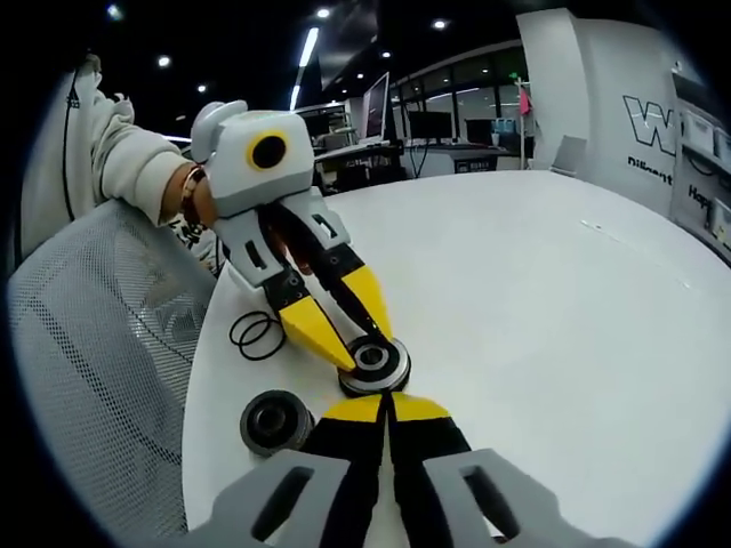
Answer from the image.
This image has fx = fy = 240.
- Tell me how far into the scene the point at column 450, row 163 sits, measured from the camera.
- 188.1 centimetres
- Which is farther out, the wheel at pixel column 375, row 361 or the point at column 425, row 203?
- the point at column 425, row 203
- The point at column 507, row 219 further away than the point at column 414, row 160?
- no
